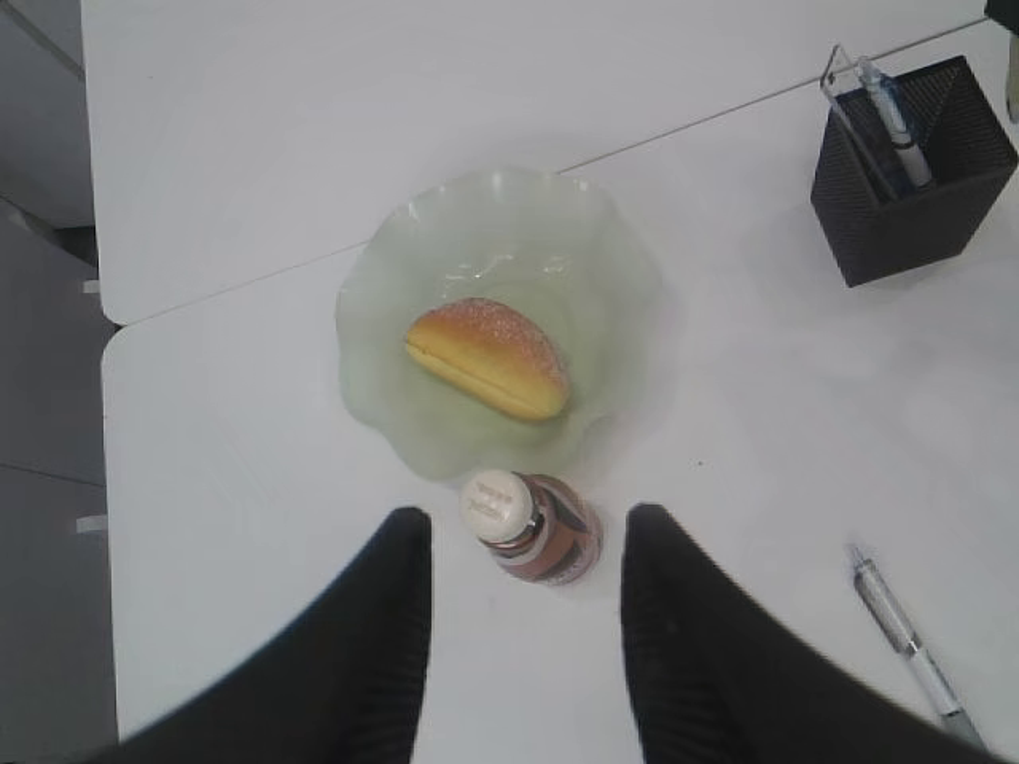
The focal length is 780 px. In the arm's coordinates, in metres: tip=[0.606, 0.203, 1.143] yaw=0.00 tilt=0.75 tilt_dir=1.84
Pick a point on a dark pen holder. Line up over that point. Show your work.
Dark pen holder: at (879, 234)
Spot straight below the gripper: (665, 626)
Gap right in the image ≈ 0.132 m
Gap up in the image ≈ 0.207 m
Image right, in the arm's axes = (cos(yaw), sin(yaw)) = (cos(0.00), sin(0.00)) = (1.000, 0.000)
Image up, in the arm's axes = (-sin(yaw), cos(yaw)) = (0.000, 1.000)
Move = gap right × image right + gap up × image up = 0.132 × (1.000, 0.000) + 0.207 × (0.000, 1.000) = (0.132, 0.207) m
Goal = tip + move = (0.606, 0.203) + (0.132, 0.207) = (0.738, 0.410) m
Length of the move = √(0.132² + 0.207²) = 0.246 m
Lined up before moving (within 0.02 m)? 0.246 ≥ 0.02, so no
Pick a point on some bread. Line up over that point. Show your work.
Bread: at (472, 341)
Spot straight below the gripper: (665, 626)
Gap right in the image ≈ -0.106 m
Gap up in the image ≈ 0.165 m
Image right, in the arm's axes = (cos(yaw), sin(yaw)) = (cos(0.00), sin(0.00)) = (1.000, 0.000)
Image up, in the arm's axes = (-sin(yaw), cos(yaw)) = (0.000, 1.000)
Move = gap right × image right + gap up × image up = -0.106 × (1.000, 0.000) + 0.165 × (0.000, 1.000) = (-0.106, 0.165) m
Goal = tip + move = (0.606, 0.203) + (-0.106, 0.165) = (0.500, 0.368) m
Length of the move = √((-0.106)² + 0.165²) = 0.196 m
Lined up before moving (within 0.02 m)? 0.196 ≥ 0.02, so no
